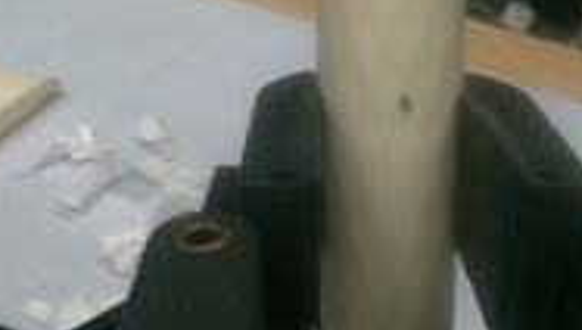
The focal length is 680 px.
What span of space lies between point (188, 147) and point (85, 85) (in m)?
0.096

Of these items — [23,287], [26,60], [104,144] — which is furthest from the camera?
[26,60]

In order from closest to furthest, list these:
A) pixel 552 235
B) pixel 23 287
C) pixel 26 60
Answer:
pixel 552 235 < pixel 23 287 < pixel 26 60

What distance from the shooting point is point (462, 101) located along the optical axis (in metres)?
0.092

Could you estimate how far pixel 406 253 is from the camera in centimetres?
9.3

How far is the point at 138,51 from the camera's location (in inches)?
18.64

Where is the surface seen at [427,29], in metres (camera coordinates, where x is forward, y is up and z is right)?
(0.086, 0.018, 0.018)

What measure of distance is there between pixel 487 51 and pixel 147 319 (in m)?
0.474

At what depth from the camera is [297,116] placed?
0.296ft

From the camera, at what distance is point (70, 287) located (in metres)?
0.324

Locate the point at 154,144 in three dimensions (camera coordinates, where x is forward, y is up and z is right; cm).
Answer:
(39.8, 1.2, -7.8)

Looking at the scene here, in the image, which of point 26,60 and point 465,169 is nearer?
point 465,169

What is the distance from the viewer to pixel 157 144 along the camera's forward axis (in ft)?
1.312

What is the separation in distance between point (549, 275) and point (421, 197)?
0.021m

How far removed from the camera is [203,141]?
15.78 inches

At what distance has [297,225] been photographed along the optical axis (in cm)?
7.6

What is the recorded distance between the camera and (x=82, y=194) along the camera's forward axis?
14.48 inches

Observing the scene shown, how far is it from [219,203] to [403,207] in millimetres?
25

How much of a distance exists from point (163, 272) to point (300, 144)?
0.024m

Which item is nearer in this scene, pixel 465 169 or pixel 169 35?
pixel 465 169

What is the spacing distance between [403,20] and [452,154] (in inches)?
0.80

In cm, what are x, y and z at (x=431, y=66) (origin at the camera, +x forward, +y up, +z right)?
(8.7, 1.3, 1.9)

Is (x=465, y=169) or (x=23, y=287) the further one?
(x=23, y=287)
